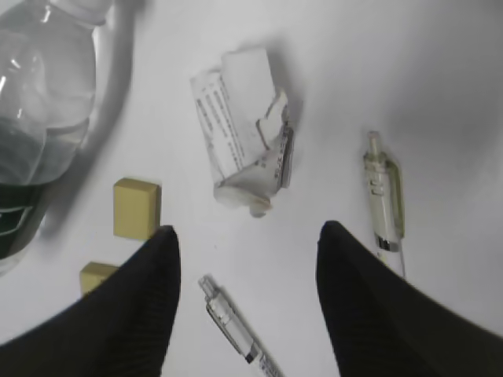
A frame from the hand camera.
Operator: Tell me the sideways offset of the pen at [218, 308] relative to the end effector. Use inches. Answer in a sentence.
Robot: The left/right gap between the gripper fingers and the pen at [218, 308] measures 0.7 in left.
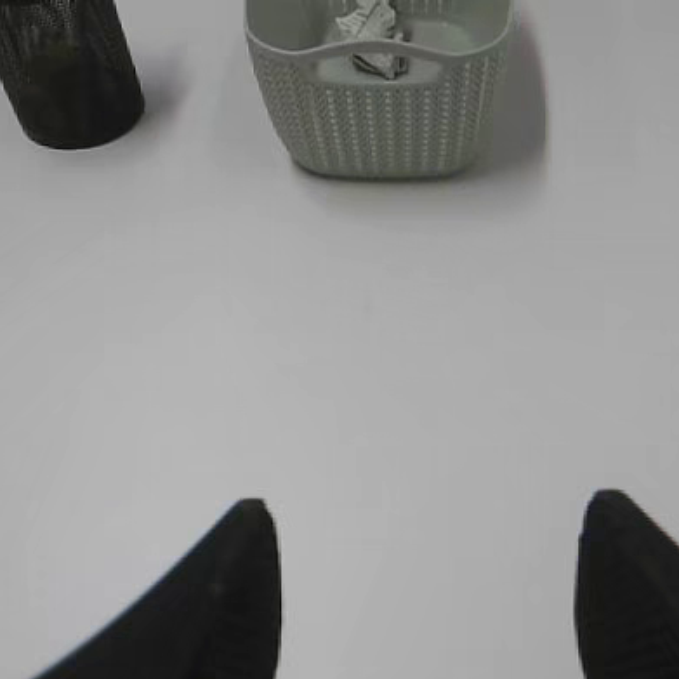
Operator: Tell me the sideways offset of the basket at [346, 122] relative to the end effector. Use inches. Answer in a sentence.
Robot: The left/right gap between the gripper fingers and the basket at [346, 122] measures 1.6 in left.
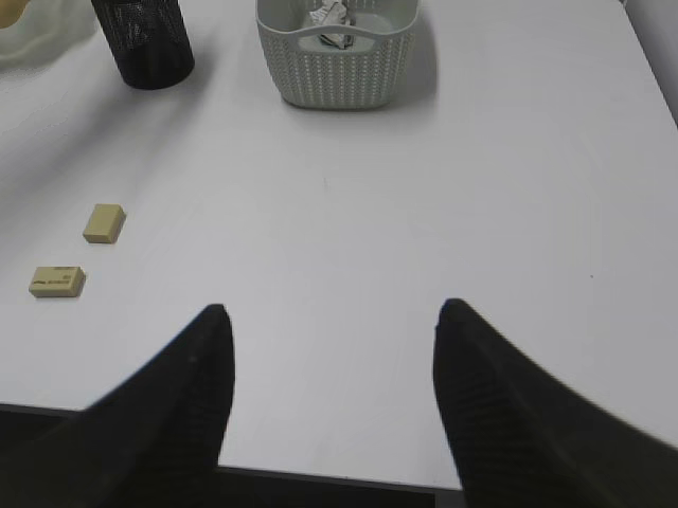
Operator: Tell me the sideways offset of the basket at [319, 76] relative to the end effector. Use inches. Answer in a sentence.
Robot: The left/right gap between the gripper fingers and the basket at [319, 76] measures 0.3 in left.
